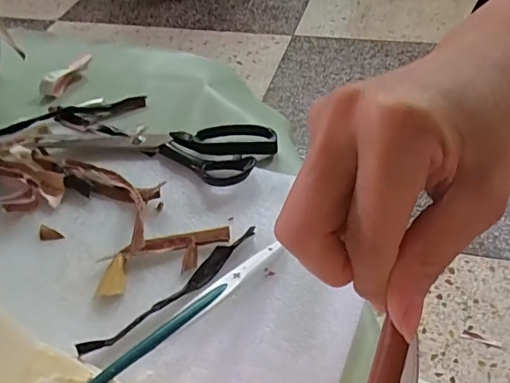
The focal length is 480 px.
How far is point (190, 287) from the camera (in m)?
0.32
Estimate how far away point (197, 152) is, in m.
0.43
